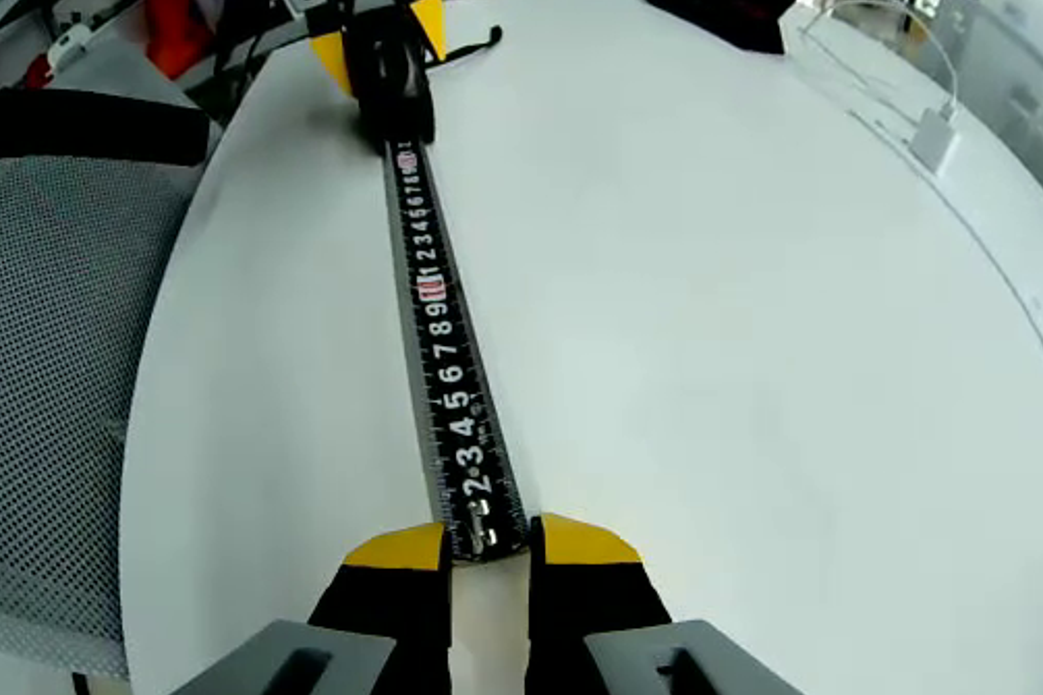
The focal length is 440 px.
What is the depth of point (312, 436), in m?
0.146
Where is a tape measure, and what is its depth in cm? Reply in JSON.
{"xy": [461, 440], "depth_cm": 13.5}
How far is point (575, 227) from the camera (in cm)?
19.5
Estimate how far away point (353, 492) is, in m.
0.132
